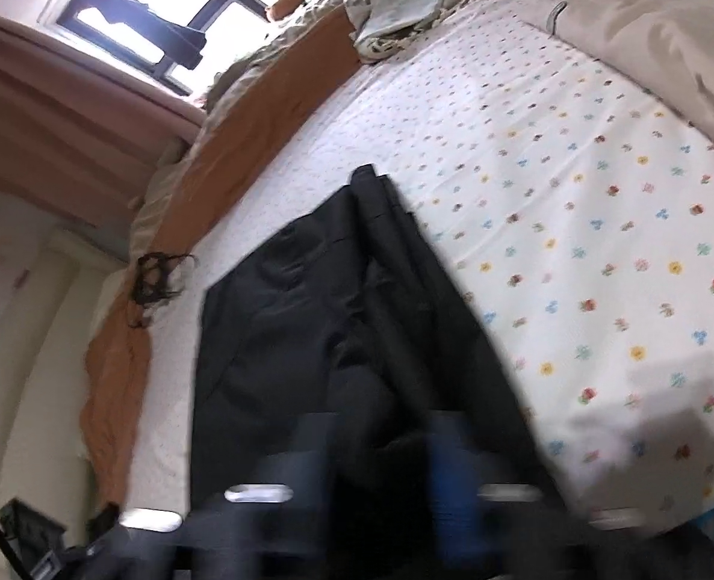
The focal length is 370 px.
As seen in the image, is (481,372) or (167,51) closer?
(481,372)

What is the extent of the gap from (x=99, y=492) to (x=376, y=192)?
1.215 meters

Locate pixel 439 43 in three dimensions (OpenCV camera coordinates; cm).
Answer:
(12.5, -40.5, 49.8)

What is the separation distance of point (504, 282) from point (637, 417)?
0.357 ft

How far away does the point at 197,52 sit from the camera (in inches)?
62.96

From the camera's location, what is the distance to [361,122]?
532 millimetres

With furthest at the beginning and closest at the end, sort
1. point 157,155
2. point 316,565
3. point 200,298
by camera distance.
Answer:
point 157,155 → point 200,298 → point 316,565

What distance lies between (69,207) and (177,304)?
4.250ft

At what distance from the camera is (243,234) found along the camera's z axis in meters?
0.694

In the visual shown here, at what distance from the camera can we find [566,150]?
21.2cm

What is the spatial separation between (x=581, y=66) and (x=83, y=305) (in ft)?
6.165

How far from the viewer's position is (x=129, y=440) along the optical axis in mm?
756

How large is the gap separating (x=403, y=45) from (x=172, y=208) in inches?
28.99

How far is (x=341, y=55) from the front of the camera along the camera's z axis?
0.801 meters

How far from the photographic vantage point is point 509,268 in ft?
0.676

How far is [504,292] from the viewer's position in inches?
7.93

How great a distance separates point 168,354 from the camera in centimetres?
75.2

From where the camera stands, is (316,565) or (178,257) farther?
(178,257)

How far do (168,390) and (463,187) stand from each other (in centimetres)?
63.2

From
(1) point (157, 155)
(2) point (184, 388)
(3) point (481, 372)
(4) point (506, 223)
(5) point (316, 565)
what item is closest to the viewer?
(5) point (316, 565)

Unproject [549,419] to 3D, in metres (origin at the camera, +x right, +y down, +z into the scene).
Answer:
(0.088, 0.057, 0.146)

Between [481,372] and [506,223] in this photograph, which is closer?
[481,372]

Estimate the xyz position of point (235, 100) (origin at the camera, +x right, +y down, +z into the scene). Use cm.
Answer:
(-32.7, -51.5, 87.1)
